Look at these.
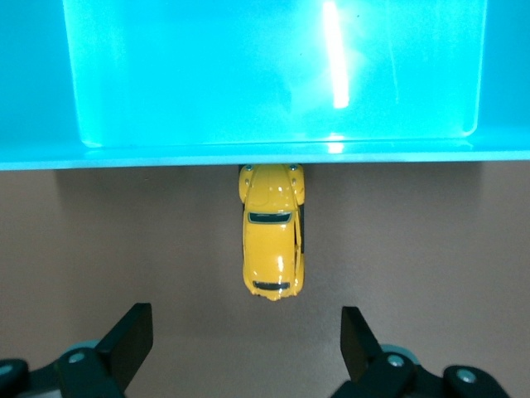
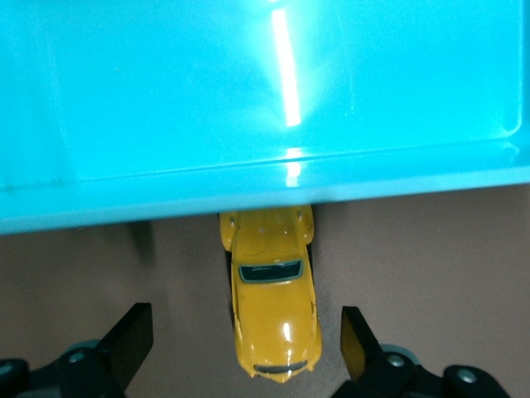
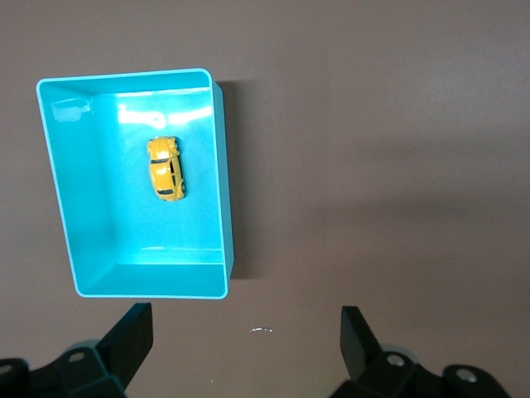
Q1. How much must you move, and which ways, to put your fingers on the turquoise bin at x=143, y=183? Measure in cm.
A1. Go 20.3 centimeters left, 6.1 centimeters up and 38.8 centimeters forward.

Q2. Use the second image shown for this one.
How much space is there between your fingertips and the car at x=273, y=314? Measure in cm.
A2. The fingertips are 2.0 centimeters from the car at x=273, y=314.

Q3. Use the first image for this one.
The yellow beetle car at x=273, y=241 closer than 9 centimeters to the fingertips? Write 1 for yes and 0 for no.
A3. 1

